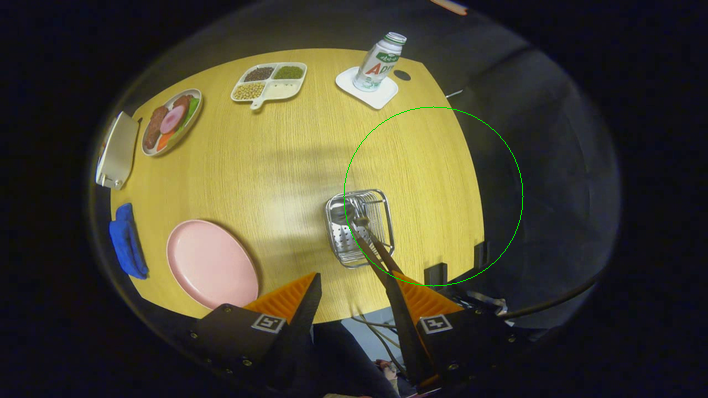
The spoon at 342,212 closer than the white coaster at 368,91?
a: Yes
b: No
a

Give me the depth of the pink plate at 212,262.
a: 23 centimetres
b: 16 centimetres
a

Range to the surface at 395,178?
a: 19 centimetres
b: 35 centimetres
b

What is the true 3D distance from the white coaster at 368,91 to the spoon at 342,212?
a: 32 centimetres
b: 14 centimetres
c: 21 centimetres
a

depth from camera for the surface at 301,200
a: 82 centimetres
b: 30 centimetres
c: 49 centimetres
b

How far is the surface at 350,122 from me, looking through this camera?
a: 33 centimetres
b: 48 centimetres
a

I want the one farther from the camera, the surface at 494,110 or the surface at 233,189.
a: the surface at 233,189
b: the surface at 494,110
b

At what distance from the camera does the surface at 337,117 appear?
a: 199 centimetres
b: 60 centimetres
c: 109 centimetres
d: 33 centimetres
d

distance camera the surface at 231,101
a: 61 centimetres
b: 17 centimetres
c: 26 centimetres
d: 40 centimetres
c

